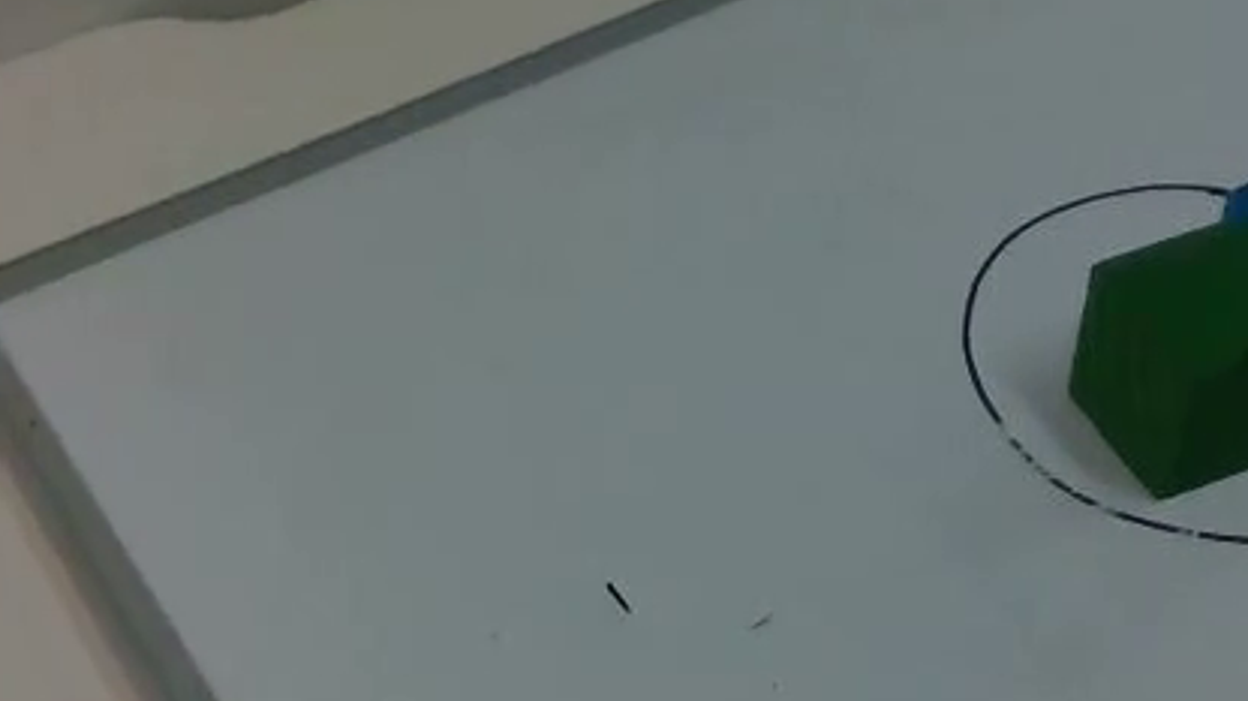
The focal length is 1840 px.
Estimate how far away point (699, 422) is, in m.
0.549
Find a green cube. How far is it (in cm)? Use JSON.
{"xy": [1213, 344], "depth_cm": 48.6}
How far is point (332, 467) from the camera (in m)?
0.546
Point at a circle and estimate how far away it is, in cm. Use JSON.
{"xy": [1054, 434], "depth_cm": 53.8}
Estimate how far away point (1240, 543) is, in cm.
50.9
